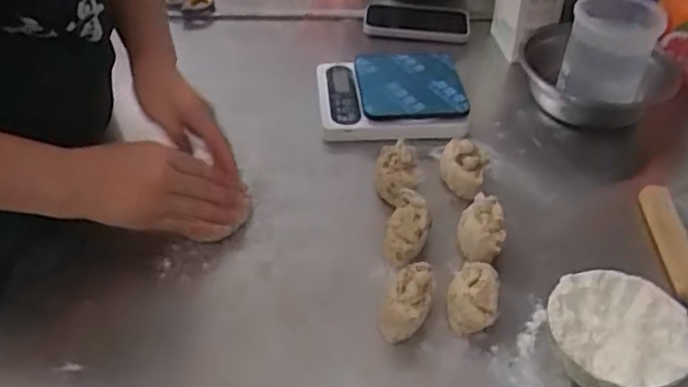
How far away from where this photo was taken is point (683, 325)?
1.706 ft

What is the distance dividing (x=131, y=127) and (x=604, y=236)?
0.564 m

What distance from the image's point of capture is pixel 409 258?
2.057ft

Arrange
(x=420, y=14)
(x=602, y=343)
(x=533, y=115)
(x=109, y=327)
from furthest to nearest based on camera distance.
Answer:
1. (x=420, y=14)
2. (x=533, y=115)
3. (x=109, y=327)
4. (x=602, y=343)

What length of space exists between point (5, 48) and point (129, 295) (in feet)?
0.769

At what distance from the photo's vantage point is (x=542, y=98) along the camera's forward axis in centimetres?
80.5

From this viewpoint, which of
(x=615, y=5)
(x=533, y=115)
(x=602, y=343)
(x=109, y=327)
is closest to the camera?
(x=602, y=343)

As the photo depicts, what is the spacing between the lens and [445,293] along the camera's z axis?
58.8 centimetres

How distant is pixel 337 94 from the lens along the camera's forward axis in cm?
81.1

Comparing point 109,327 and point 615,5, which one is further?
point 615,5

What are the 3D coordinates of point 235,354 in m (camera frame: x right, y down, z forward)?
(-0.093, 0.138, 0.574)

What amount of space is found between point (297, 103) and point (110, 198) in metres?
0.288

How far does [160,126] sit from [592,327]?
45.7 cm

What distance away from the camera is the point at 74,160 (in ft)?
1.822

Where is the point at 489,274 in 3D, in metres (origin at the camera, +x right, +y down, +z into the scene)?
(0.122, 0.068, 0.562)

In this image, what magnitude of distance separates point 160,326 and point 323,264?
152 mm

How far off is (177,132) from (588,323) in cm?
44.4

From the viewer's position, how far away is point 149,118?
69.9 cm

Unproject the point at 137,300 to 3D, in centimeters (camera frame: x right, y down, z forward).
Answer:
(-18.5, 9.6, 60.2)

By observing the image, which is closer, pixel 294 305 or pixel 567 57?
pixel 294 305

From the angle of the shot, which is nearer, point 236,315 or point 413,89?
point 236,315

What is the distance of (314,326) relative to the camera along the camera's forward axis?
58.4 centimetres

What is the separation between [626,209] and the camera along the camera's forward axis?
824mm
